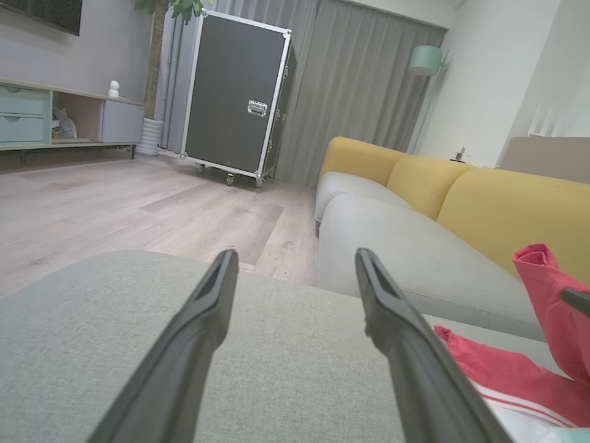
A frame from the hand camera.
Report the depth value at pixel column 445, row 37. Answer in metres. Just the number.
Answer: 3.264
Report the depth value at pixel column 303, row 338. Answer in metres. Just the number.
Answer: 0.317
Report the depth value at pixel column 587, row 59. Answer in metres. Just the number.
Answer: 1.578
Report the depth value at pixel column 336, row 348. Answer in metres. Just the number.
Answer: 0.313
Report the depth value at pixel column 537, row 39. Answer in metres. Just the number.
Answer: 1.652
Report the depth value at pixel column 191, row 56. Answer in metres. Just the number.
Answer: 3.369
